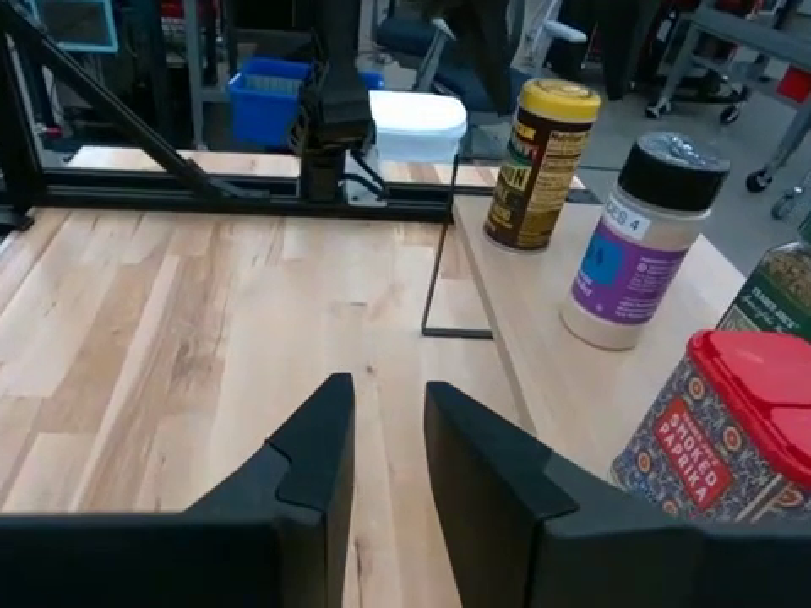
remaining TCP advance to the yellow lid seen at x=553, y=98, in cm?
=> about 25.7 centimeters
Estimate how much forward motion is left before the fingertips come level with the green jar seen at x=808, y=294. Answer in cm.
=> about 12.5 centimeters
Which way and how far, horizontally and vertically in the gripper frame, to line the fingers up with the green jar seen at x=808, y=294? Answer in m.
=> 0.191 meters right, 0.020 meters down
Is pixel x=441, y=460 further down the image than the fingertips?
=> yes
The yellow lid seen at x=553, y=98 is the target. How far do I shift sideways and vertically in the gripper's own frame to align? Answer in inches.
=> 4.6 inches right, 2.3 inches up
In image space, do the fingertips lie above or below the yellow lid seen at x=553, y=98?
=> below
